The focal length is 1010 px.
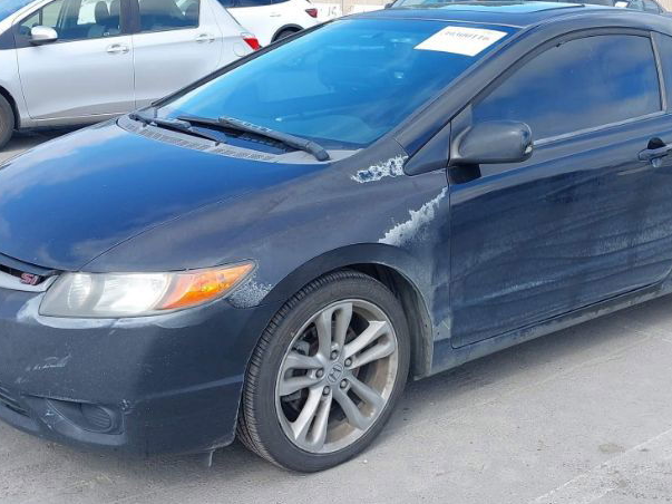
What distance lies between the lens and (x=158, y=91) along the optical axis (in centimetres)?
1021

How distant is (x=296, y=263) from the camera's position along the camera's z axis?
3256 mm

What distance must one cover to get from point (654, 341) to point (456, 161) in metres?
1.73

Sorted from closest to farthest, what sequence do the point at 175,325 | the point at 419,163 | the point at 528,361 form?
the point at 175,325 < the point at 419,163 < the point at 528,361

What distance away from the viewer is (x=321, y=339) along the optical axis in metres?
3.42

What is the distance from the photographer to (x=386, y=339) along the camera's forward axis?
3614 mm

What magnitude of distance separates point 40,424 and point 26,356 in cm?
24

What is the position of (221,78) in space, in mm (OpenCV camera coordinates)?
(-544, -824, 4824)

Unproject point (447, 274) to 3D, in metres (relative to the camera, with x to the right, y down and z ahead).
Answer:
(0.41, 0.08, 3.72)

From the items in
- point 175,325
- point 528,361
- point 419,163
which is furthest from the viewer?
point 528,361

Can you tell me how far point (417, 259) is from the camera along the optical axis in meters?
3.60

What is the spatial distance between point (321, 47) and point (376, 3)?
41.4 meters

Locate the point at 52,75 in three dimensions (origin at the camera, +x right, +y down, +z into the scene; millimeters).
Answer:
(-2661, -1664, 9623)

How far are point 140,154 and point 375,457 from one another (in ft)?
4.74

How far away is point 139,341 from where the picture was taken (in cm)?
306

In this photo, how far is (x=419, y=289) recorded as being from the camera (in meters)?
3.64

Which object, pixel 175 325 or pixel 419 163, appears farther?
pixel 419 163

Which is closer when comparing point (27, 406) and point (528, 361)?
point (27, 406)

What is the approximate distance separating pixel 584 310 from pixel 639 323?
2.92 ft

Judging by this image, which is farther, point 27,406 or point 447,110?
point 447,110

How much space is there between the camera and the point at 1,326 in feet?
10.6

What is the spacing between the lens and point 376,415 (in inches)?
144

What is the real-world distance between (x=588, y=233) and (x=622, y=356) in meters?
0.75
